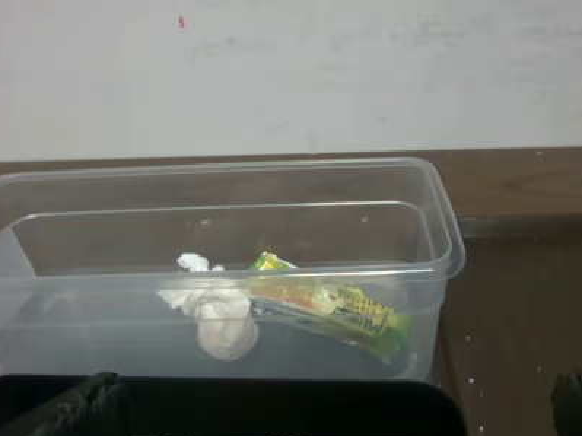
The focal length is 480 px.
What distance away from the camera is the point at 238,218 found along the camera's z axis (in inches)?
14.38

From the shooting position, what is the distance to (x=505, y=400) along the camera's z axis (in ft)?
0.878

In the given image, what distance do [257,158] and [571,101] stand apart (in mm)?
404

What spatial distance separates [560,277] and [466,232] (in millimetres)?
93

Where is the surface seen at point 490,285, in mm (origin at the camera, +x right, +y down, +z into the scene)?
(159, 53, 361)

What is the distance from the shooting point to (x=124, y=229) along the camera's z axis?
1.244 feet

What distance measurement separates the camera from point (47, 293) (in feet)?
0.832

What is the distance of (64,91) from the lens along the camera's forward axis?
62.8 cm

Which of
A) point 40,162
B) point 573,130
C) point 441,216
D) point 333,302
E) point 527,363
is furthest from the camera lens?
point 40,162

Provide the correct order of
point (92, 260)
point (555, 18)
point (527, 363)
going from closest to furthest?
point (527, 363) < point (92, 260) < point (555, 18)

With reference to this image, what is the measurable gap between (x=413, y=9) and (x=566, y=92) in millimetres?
216

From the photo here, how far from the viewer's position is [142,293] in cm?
24.3

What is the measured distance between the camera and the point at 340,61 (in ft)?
1.862

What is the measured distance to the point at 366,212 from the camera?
13.94 inches

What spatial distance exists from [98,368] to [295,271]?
132mm

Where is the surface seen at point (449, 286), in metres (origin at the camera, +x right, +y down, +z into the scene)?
(0.126, 0.054, 0.364)

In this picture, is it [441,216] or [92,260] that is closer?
[441,216]

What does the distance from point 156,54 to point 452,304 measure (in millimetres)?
456

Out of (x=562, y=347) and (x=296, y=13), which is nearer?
(x=562, y=347)

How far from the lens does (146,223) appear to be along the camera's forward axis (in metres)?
0.375

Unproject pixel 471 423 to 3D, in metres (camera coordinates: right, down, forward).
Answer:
(0.103, 0.117, 0.258)

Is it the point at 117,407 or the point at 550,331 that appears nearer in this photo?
the point at 117,407

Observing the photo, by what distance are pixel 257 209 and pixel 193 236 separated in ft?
0.192
